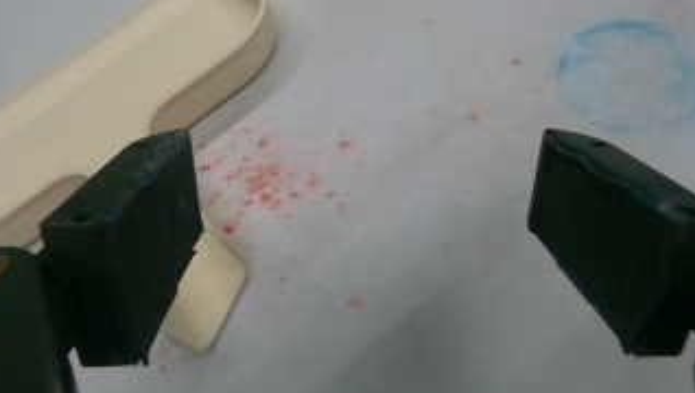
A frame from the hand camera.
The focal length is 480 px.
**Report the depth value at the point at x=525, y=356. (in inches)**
About 4.9 in.

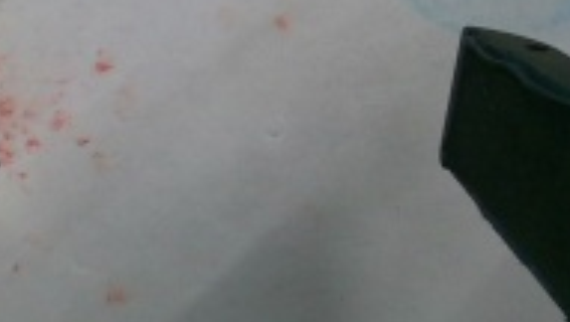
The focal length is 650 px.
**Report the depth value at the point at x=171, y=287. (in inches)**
About 5.3 in.

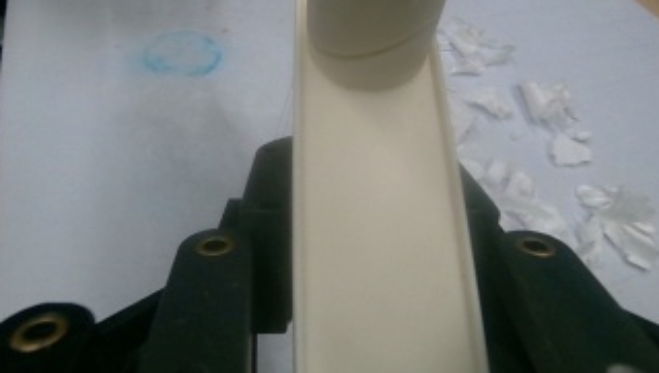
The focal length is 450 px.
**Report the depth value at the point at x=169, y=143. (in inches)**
About 9.4 in.

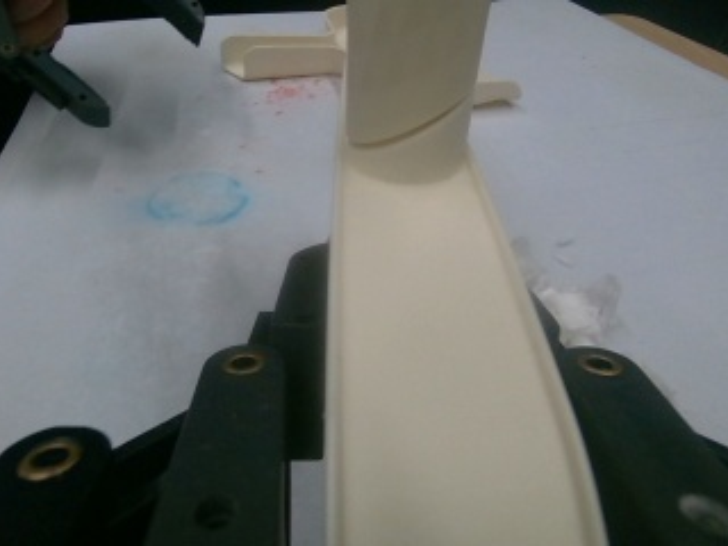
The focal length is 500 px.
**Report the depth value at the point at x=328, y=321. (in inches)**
About 3.2 in.

